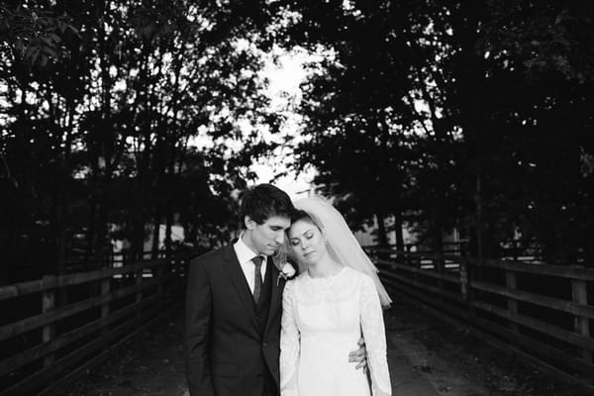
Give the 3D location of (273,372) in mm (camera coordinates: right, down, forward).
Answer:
(-130, 974, 3344)

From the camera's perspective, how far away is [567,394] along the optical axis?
6.16 meters

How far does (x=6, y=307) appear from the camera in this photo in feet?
46.2

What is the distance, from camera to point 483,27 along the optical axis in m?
6.71

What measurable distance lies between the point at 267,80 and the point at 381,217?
871cm

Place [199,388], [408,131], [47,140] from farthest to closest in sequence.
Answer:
[408,131] → [47,140] → [199,388]

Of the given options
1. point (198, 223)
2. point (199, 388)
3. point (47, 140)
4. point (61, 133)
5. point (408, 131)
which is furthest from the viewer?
point (198, 223)

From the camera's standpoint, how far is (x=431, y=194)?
1548 centimetres

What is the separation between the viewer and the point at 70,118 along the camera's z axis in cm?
1103

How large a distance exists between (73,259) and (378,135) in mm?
12097

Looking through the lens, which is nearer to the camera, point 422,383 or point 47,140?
point 422,383

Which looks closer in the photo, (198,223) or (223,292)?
(223,292)

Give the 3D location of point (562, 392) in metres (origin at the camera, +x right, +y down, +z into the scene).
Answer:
(2.79, 2.04, 6.29)

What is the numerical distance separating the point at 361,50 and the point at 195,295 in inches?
398

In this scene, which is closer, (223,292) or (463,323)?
(223,292)

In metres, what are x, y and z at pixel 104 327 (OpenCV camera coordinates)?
(-2.80, 1.88, 8.72)

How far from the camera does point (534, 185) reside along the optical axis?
738cm

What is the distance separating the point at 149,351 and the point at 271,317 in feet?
20.5

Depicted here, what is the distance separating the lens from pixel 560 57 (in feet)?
19.0

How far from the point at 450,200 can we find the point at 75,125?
30.5 ft

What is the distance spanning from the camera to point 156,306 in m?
12.5

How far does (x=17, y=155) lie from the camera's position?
8.11 metres

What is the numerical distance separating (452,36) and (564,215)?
4.95 m
